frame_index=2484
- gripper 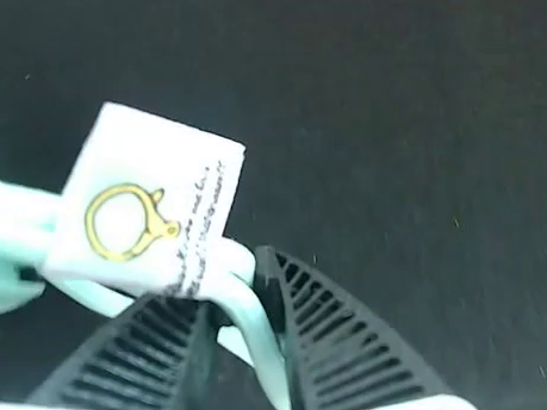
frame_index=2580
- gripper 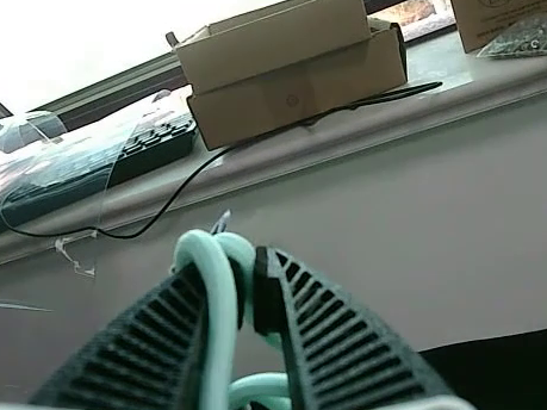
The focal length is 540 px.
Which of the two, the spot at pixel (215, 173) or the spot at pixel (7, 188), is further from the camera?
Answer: The spot at pixel (7, 188), it's more distant.
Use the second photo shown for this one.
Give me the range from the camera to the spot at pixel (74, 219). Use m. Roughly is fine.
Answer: I'd estimate 0.53 m.
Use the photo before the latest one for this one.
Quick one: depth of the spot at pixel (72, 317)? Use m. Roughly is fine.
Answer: It's about 0.22 m away.
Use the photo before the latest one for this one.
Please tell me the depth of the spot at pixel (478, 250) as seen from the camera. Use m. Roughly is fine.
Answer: It's about 0.23 m away.
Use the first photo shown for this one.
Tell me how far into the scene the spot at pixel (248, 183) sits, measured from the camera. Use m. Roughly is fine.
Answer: It's 0.24 m away.
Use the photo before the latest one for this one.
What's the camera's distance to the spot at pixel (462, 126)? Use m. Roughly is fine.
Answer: Around 0.25 m.
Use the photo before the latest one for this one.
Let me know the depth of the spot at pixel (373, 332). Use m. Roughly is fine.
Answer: It's about 0.10 m away.
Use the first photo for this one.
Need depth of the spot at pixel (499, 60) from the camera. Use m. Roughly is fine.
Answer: 0.26 m, roughly.
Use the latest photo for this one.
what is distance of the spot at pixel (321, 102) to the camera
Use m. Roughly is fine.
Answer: Looks like 0.45 m.
